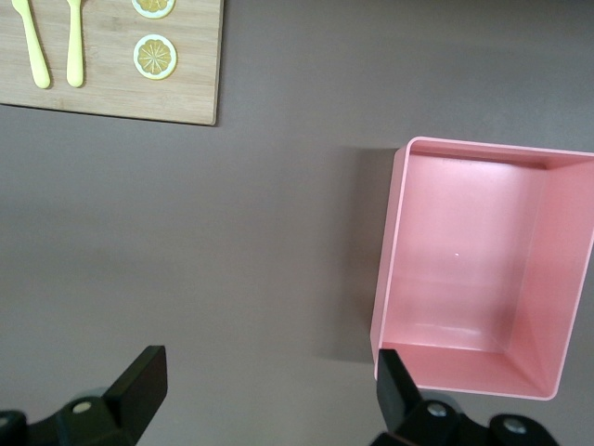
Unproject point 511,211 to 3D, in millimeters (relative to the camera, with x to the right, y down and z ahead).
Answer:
(313, -19, 525)

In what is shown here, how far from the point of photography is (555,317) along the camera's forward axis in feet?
1.557

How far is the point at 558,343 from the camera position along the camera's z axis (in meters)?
0.468

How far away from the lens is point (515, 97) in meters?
0.498

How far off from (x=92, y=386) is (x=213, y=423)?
213mm

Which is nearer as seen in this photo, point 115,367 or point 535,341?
point 535,341

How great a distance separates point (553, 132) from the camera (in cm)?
50.5

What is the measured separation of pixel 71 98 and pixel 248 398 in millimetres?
533

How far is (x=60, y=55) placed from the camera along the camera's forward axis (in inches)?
19.46

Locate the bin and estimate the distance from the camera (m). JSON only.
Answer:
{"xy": [548, 261], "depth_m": 0.499}

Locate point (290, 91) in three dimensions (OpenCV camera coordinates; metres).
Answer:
(-0.013, -0.188, 0.506)

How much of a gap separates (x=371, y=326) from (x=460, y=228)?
200 mm

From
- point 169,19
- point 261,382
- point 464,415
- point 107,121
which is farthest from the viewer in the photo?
point 261,382

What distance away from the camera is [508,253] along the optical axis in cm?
53.6

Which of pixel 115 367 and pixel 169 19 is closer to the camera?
pixel 169 19

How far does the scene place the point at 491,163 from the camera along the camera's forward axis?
0.514 metres

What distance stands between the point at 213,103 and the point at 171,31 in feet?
0.362

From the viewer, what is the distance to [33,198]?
1.789 feet
